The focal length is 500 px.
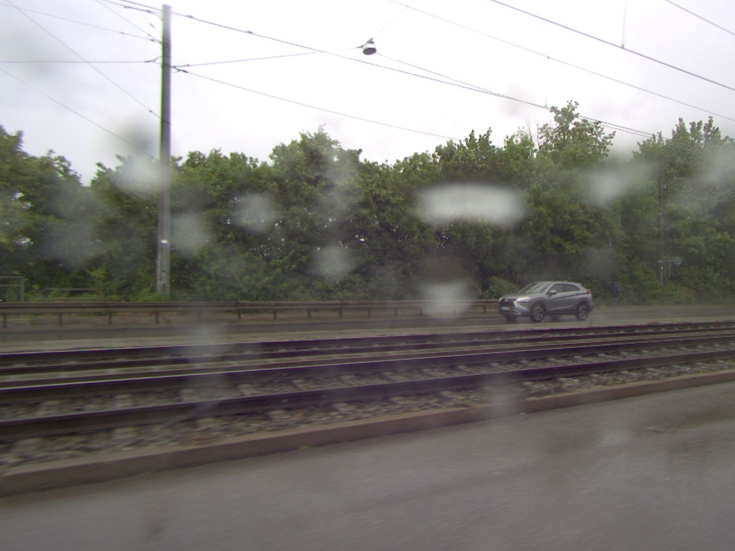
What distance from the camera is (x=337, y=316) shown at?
20473mm

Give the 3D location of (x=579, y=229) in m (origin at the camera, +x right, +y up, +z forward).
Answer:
(13.91, 2.89, 31.83)

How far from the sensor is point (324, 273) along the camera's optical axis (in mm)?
24418

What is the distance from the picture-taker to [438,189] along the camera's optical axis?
94.7 ft

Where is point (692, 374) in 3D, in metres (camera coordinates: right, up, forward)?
(4.79, -1.40, 7.00)

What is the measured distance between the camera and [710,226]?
41.6m

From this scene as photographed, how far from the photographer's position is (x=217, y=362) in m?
8.02

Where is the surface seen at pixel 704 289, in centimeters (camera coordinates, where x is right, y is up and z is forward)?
(2928, -116, 4121)

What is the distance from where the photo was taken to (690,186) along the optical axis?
48194mm

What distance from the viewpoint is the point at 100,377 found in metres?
6.90

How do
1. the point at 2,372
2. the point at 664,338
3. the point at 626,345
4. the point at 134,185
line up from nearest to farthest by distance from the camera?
the point at 2,372 → the point at 626,345 → the point at 664,338 → the point at 134,185

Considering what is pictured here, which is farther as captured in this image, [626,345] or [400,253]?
[400,253]

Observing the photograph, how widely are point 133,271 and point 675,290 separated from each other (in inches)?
1552

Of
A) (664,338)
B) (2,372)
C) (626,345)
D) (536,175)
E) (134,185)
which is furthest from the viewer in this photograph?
(536,175)

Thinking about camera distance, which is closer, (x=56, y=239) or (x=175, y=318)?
(x=175, y=318)

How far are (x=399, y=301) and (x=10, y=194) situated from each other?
56.7 feet

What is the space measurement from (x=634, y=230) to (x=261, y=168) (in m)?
30.4

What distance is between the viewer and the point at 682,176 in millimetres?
45716

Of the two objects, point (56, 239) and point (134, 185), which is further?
point (134, 185)

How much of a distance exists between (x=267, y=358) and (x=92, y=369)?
2.38 meters

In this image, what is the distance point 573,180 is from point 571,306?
15144mm

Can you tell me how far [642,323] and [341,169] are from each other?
55.5 feet

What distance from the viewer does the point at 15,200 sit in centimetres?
2290
